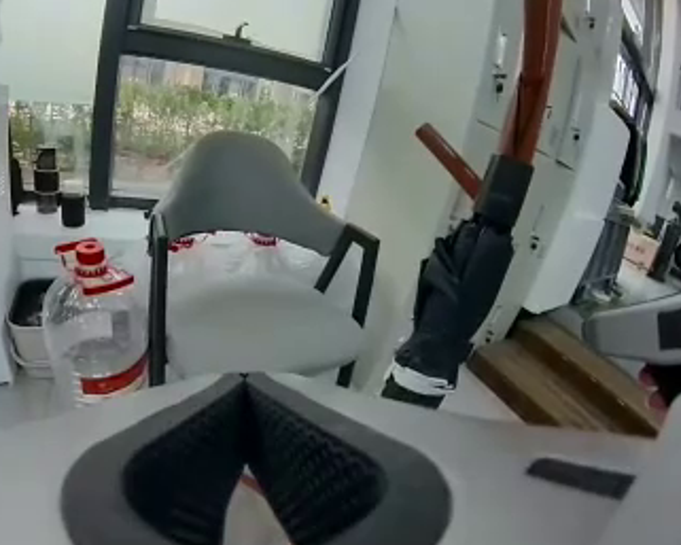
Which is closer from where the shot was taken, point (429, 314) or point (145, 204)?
point (429, 314)

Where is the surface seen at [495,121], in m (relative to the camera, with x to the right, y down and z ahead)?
(0.465, -0.408, 0.873)

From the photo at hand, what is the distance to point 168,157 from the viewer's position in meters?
1.072

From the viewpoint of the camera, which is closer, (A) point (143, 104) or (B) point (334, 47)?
(A) point (143, 104)

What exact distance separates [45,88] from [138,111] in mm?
363

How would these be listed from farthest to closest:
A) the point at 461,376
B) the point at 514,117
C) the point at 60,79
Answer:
the point at 461,376
the point at 60,79
the point at 514,117

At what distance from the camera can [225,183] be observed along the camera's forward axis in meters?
0.738

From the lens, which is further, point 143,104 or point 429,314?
point 143,104

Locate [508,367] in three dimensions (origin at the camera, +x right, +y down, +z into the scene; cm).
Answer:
(75.5, 42.9, 145.5)

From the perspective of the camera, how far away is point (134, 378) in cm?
64.8

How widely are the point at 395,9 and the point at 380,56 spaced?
0.586 feet

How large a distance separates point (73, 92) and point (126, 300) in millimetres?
830

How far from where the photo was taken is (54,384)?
0.692 metres

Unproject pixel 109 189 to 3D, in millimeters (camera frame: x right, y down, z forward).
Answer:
(-853, -298, 963)

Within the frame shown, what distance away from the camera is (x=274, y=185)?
812mm

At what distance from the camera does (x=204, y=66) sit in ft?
3.149

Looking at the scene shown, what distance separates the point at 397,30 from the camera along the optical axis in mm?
969

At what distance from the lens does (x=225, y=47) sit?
3.149 feet

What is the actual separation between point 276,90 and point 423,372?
1.266m

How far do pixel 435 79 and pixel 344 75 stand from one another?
1.666 feet

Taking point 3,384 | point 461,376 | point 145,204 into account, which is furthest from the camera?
point 461,376

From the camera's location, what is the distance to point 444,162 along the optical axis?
0.300 metres

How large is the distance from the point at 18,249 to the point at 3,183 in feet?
0.852
